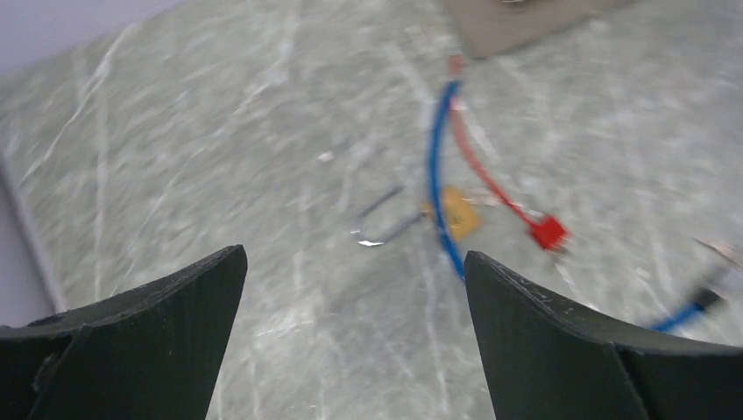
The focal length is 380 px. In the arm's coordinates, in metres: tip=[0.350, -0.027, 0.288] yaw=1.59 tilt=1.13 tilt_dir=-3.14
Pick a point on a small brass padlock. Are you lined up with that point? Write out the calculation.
Small brass padlock: at (463, 219)
Spot straight below the gripper: (356, 287)
Offset right in the picture ~ 0.120 m
Offset up in the picture ~ 0.077 m
Picture right, in the arm's axes = (cos(yaw), sin(yaw)) = (cos(1.59), sin(1.59)) = (-0.019, 1.000)
Picture up, in the arm's axes = (-sin(yaw), cos(yaw)) = (-1.000, -0.019)
Move = offset right * picture right + offset up * picture up = 0.120 * (-0.019, 1.000) + 0.077 * (-1.000, -0.019) = (-0.079, 0.119) m
Goal = tip + move = (0.350, -0.027) + (-0.079, 0.119) = (0.271, 0.092) m
Length of the move = sqrt((-0.079)**2 + 0.119**2) = 0.143 m
Lined up (within 0.02 m)? 0.143 >= 0.02, so no
